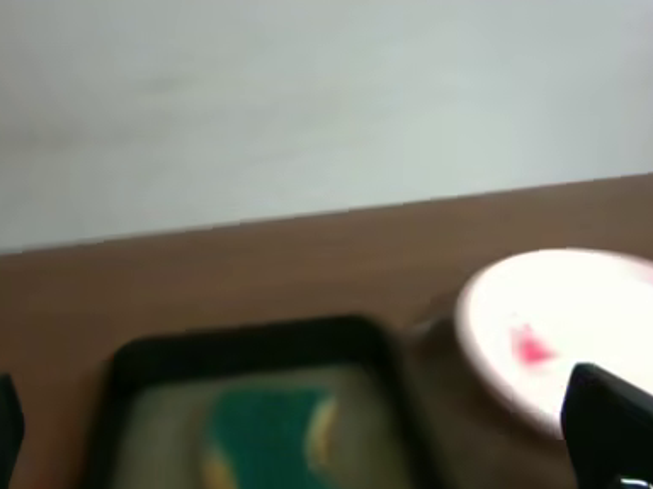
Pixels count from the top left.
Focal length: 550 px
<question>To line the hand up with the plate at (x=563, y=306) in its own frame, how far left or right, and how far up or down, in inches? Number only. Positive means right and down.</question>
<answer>(8.0, 7.2)</answer>
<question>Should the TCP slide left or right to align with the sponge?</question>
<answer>left</answer>
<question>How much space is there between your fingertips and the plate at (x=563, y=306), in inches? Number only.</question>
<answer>15.2</answer>
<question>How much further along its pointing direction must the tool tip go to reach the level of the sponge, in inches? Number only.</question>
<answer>6.0</answer>
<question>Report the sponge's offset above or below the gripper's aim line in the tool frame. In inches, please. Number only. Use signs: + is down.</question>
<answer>7.0</answer>
